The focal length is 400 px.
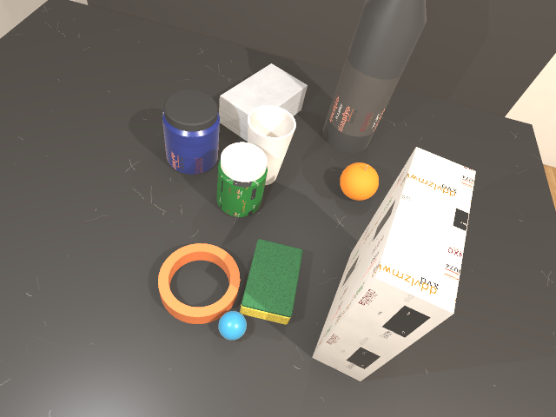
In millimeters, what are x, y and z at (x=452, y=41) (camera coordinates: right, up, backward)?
(384, 368, -871)

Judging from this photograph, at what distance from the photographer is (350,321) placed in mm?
374

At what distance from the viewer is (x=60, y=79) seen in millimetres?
697

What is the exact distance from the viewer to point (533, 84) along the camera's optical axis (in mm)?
1644

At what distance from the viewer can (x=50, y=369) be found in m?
0.430

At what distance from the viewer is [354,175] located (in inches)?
23.64

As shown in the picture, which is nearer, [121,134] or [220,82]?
[121,134]

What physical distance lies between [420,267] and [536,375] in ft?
1.117

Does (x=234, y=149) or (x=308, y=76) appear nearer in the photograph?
(x=234, y=149)

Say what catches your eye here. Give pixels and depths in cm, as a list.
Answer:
- ball [232, 325]: 45.6 cm
- cup [271, 127]: 59.7 cm
- jar [241, 179]: 51.3 cm
- box [260, 94]: 66.8 cm

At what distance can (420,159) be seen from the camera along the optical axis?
0.391m

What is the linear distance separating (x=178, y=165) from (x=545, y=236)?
60.8 cm

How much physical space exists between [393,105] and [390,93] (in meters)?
0.203

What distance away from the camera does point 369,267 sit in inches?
14.01

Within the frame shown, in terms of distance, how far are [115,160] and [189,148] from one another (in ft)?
0.435

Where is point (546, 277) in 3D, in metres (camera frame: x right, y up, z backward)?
(0.413, -0.106, -0.608)

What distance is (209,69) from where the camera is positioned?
78.0cm
